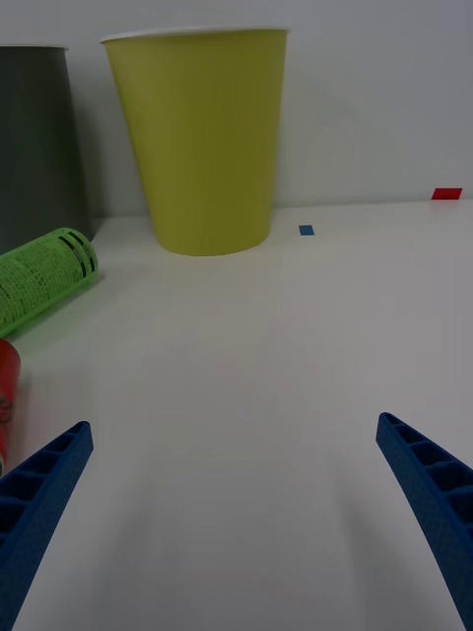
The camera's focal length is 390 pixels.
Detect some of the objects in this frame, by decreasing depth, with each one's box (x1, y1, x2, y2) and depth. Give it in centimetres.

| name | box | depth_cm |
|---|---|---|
| green can | [0, 46, 93, 254] | 44.9 |
| yellow bucket | [101, 28, 288, 255] | 38.2 |
| green can | [0, 228, 98, 338] | 35.3 |

